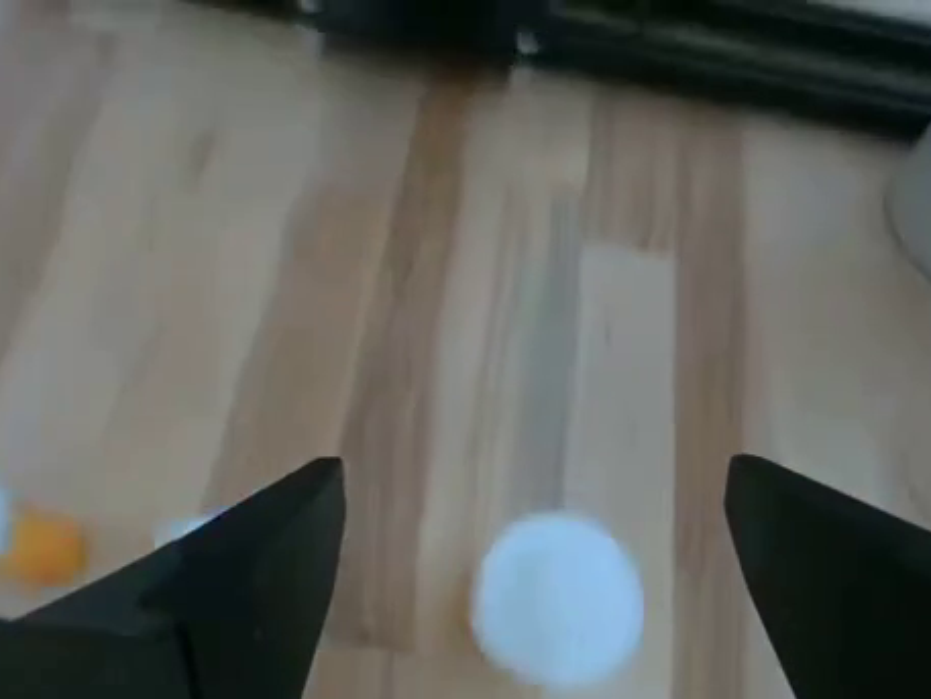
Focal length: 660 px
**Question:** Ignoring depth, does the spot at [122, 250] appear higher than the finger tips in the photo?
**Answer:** Yes

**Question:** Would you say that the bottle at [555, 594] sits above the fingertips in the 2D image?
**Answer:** No

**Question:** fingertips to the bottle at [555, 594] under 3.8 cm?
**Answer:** No

